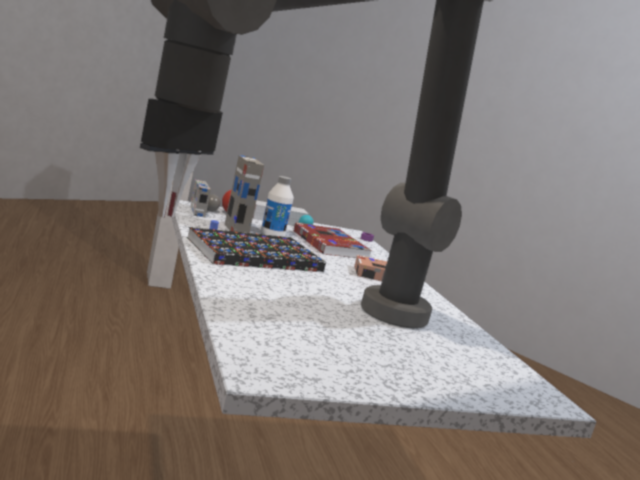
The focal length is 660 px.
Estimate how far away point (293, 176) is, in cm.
493.0
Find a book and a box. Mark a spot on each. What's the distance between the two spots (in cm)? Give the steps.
Book: at (254, 250), depth ≈ 132.7 cm
Box: at (369, 267), depth ≈ 140.7 cm
Difference across the image ≈ 24.1 cm
Depth difference = 140.7 - 132.7 = 8.0 cm
Straight-line distance = sqrt(difference across the image^2 + depth difference^2) = sqrt(24.1^2 + 8.0^2) = 25.4 cm
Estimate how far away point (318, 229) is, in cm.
166.7
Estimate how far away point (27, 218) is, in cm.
417.3
